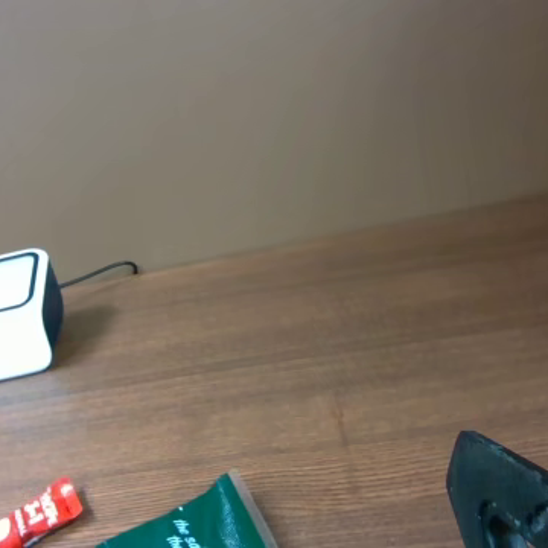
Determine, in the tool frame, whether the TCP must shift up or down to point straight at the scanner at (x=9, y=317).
down

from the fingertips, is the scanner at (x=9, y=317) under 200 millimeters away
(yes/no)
no

